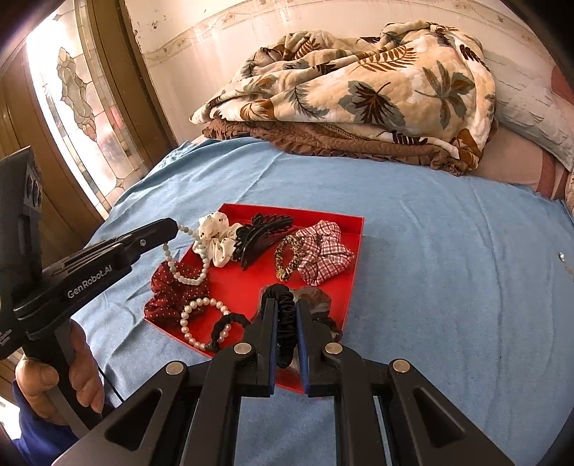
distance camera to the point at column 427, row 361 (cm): 18
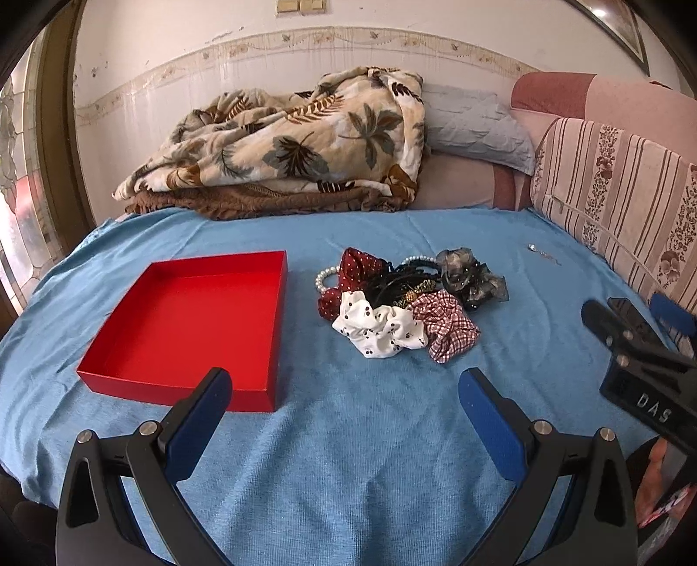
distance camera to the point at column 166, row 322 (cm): 29
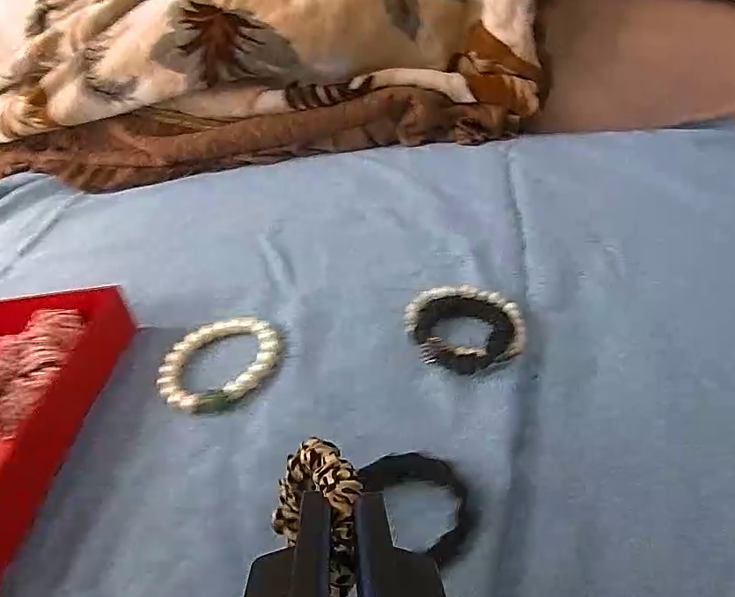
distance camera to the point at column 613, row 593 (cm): 16
